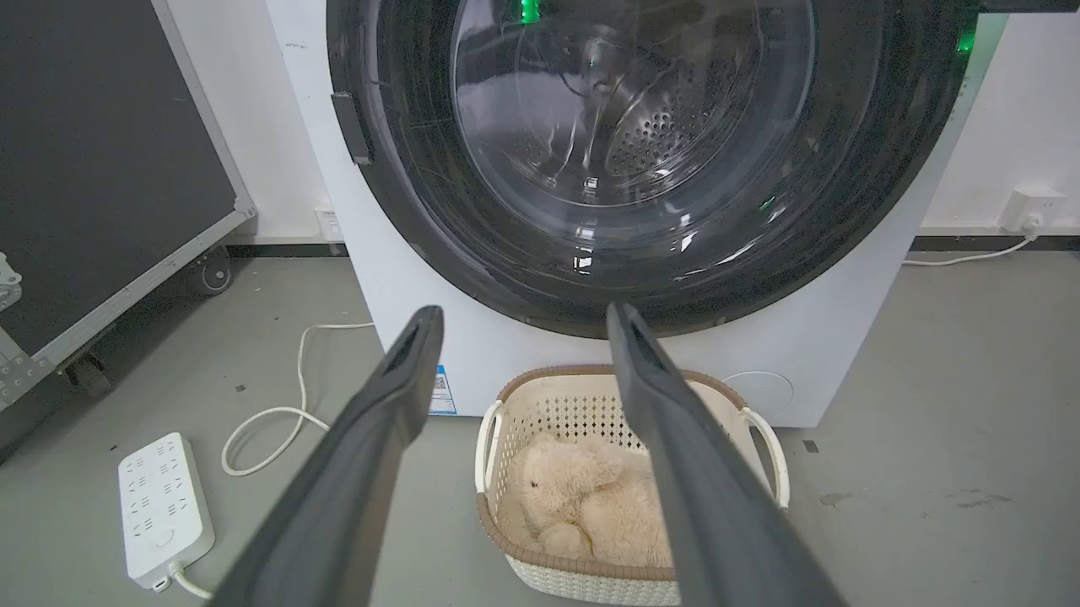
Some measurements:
Moving the power strip toward the white washing machine at (665,154): is that a move to the left or to the right in this view? Answer: Right
Given a 0.06 metres finger opening, is the power strip too wide? (yes/no) Answer: Yes
For reaching the white washing machine at (665,154), does the power strip go up or down in the picture? Answer: Up
